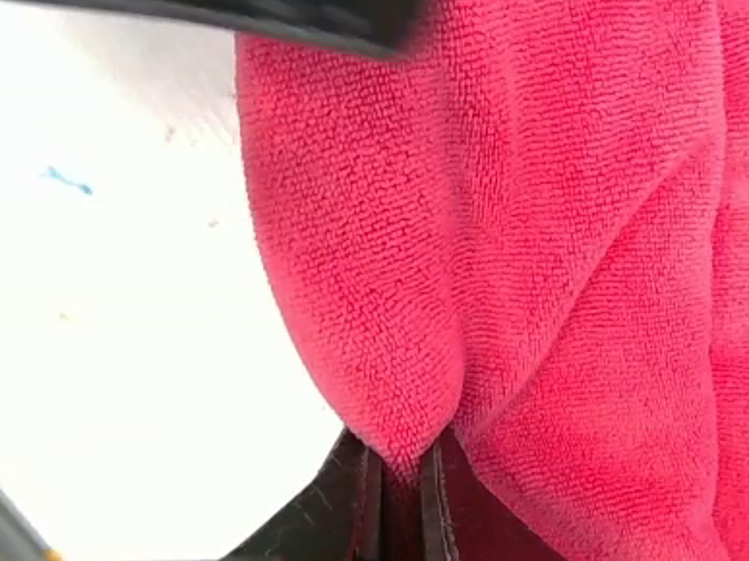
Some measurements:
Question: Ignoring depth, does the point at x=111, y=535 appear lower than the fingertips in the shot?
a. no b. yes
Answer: b.

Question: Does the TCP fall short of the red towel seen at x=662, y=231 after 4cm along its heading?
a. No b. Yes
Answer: a.

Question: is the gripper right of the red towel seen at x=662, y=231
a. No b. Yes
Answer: a.

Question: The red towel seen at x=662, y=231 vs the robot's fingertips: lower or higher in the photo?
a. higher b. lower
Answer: a.

